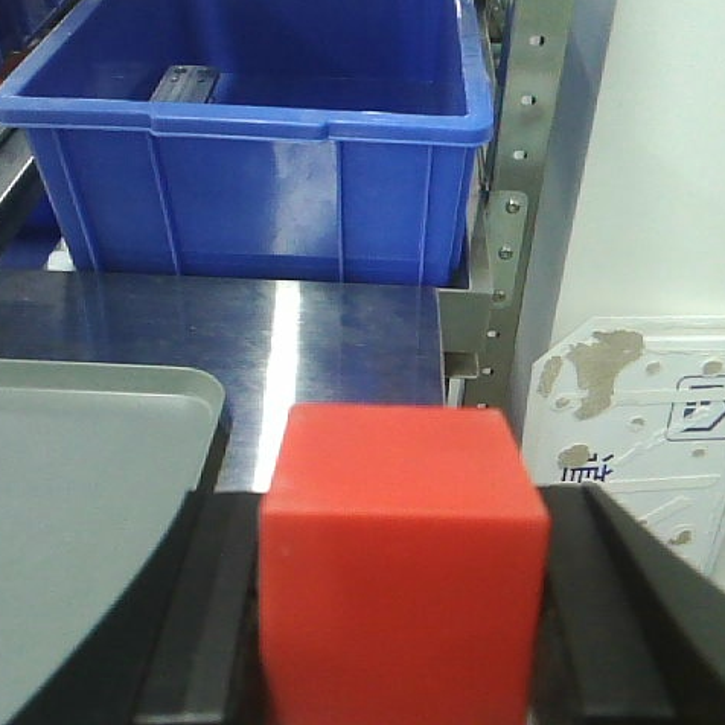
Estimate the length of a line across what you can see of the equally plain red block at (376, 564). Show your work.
Real size ≈ 3.1 cm
Opposite edges: (259, 564), (544, 564)
Apparent size = 544 - 259 = 285 px
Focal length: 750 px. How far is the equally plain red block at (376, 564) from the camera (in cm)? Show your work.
Distance = focal length * real size / apparent size = 750 * 3.1 / 285 = 8.2 cm
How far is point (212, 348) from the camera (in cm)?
53.3
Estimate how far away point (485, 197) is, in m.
0.753
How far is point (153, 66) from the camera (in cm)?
80.4
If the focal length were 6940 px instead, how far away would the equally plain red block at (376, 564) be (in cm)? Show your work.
Distance = focal length * real size / apparent size = 6940 * 3.1 / 285 = 75.5 cm
